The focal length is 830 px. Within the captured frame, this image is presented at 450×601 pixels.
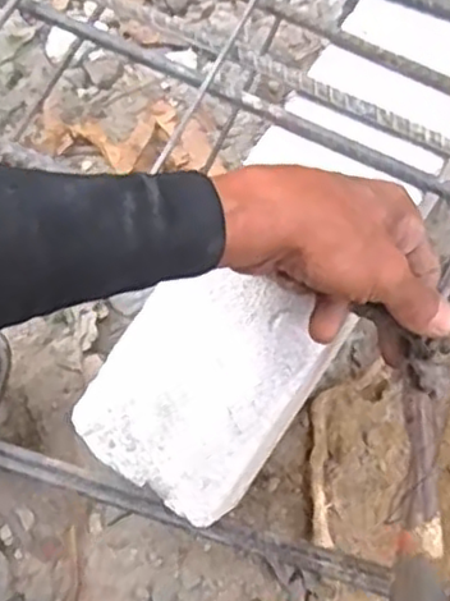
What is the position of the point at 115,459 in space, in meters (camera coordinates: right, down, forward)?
(-0.058, 0.085, 0.454)

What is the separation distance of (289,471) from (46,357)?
0.679ft

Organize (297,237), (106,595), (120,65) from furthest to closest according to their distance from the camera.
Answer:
(120,65), (106,595), (297,237)

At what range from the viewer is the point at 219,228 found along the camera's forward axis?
0.342 metres

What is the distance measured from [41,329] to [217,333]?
0.248 meters

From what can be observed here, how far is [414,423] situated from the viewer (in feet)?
1.389

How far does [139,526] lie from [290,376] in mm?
241

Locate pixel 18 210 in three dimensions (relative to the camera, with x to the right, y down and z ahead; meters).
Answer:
(-0.073, -0.032, 0.297)

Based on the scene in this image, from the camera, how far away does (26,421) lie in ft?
2.135

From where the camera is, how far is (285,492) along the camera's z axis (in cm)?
63.1

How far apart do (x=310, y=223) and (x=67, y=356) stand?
33.4 centimetres

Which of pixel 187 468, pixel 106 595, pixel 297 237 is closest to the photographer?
pixel 297 237

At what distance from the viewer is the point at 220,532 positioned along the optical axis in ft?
1.780

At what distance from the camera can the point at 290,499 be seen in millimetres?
629

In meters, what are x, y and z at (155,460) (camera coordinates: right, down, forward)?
(-0.037, 0.086, 0.453)

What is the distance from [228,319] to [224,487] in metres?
0.090

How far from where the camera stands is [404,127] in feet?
1.497

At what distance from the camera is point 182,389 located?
455 mm

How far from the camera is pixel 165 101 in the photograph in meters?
0.697

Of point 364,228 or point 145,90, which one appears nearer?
point 364,228

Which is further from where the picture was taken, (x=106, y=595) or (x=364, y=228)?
(x=106, y=595)

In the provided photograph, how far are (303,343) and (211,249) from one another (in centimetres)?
12.5

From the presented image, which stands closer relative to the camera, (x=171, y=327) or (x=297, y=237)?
(x=297, y=237)
